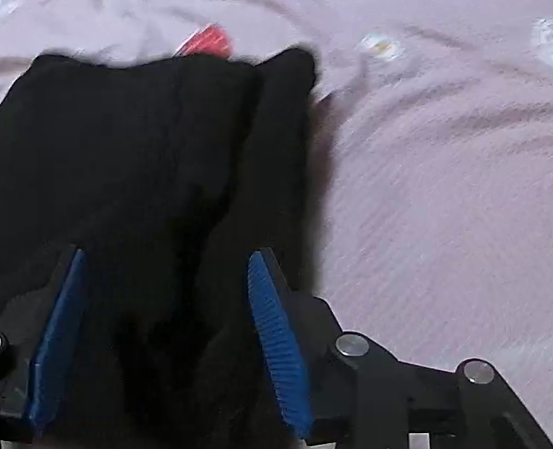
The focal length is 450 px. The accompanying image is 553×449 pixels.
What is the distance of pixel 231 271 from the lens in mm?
171

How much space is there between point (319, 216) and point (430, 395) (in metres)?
0.145

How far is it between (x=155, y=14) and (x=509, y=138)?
0.333 meters

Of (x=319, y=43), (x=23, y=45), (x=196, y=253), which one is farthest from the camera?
(x=23, y=45)

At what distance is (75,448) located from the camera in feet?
0.530

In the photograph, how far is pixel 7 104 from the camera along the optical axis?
25.3cm

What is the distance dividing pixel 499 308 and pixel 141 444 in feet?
0.499

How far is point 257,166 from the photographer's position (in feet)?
0.634

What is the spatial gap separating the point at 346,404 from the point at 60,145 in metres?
0.208

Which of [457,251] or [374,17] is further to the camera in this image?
[374,17]

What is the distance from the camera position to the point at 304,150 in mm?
206

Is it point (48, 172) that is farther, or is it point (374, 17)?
point (374, 17)

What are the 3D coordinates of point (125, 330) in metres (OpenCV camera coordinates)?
(-0.054, 0.041, 0.155)

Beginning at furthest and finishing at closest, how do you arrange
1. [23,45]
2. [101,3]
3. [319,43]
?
[101,3] → [23,45] → [319,43]

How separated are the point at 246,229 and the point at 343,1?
0.782 feet

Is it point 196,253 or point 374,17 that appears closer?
point 196,253

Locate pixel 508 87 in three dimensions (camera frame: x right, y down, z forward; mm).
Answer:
(146, -74, 237)

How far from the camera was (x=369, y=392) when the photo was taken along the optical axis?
74mm

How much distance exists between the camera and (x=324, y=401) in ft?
0.246

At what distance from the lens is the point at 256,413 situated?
0.512 feet

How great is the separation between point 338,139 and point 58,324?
0.629 feet

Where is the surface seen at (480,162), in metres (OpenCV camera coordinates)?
(0.109, -0.027, 0.216)

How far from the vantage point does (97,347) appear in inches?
6.01
